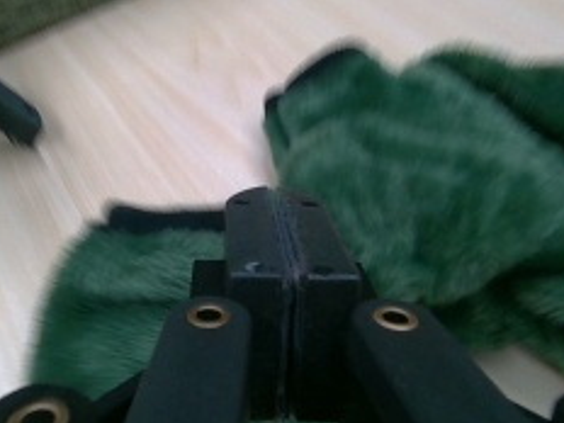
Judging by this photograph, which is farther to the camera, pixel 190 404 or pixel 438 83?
pixel 438 83

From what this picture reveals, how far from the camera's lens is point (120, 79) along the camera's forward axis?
27.2 cm

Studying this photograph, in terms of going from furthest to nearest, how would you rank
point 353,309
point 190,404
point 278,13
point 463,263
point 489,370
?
point 278,13, point 489,370, point 463,263, point 353,309, point 190,404

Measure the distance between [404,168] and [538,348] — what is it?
65 mm

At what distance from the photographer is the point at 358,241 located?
156 millimetres

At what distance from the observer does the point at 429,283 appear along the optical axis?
0.153 metres

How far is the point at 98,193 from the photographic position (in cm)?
22.7

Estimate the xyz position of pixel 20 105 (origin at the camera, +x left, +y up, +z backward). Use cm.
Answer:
(11.9, 4.8, -22.6)

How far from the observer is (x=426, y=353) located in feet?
0.215

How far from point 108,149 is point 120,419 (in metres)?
0.198

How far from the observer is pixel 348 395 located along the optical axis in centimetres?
7.7

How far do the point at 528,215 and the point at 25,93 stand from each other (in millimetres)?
246

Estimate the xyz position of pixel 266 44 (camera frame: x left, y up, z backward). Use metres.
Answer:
(0.009, 0.090, -0.282)

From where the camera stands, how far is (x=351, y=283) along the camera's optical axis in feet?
0.247

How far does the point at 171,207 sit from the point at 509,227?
128mm

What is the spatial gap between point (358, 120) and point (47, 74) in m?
0.185

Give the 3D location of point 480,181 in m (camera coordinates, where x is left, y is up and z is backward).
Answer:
(-0.054, 0.009, -0.154)

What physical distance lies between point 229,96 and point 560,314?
17.1 cm

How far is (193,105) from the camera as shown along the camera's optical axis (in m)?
0.257

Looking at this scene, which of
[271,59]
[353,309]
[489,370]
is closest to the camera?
[353,309]

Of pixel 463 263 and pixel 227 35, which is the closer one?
pixel 463 263

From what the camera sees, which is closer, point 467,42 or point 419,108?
point 419,108

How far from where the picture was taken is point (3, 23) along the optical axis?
28.0 centimetres
